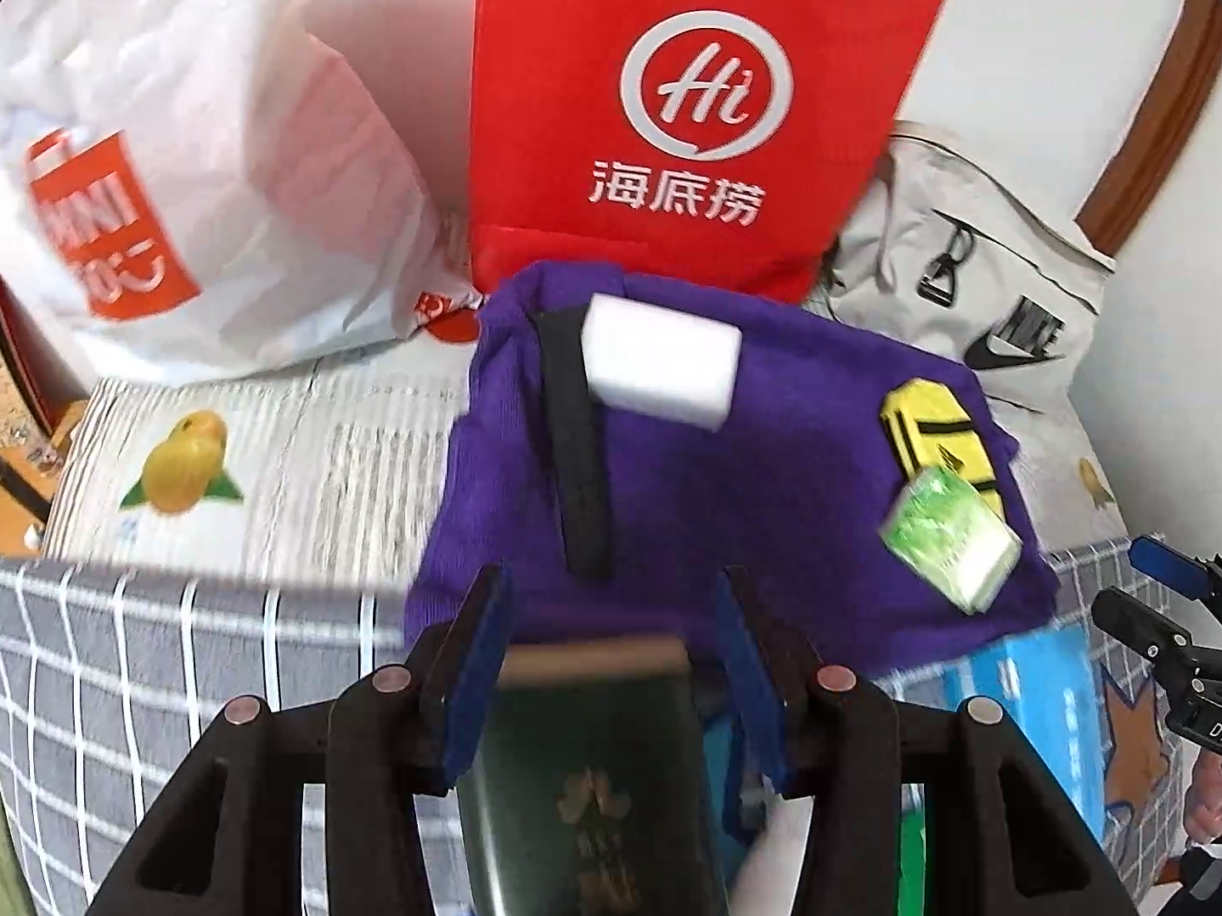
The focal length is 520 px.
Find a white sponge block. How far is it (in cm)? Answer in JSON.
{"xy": [662, 361], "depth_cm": 25.4}
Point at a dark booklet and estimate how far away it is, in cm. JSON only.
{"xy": [596, 790], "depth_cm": 12.9}
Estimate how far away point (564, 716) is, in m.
0.140
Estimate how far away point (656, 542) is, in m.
0.239
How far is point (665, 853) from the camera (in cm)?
12.1
